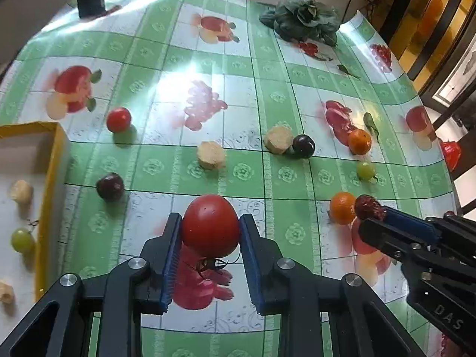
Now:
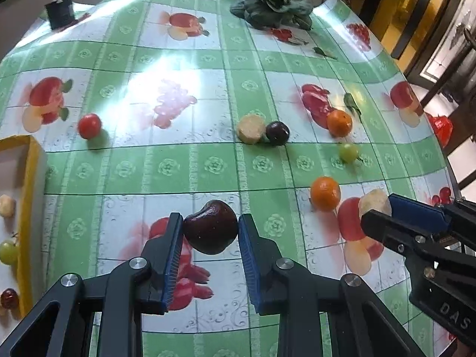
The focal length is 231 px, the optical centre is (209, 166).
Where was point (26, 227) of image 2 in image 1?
[46, 216]
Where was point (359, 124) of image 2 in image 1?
[376, 143]
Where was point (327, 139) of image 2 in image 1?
[347, 155]
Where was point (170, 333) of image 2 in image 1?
[188, 332]
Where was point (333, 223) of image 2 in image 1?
[348, 236]
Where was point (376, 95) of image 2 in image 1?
[393, 116]
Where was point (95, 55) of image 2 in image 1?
[125, 49]
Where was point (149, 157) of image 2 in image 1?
[178, 158]
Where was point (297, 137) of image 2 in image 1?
[320, 151]
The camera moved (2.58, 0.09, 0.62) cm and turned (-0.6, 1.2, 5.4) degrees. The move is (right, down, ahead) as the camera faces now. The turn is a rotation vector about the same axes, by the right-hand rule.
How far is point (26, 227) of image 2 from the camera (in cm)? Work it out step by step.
Same point in image 1: (46, 216)
Lens distortion: too large to triangulate
Depth ≈ 16.1 cm
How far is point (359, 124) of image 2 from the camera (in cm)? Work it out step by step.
Same point in image 1: (376, 143)
Lens distortion: too large to triangulate
Depth ≈ 28.8 cm
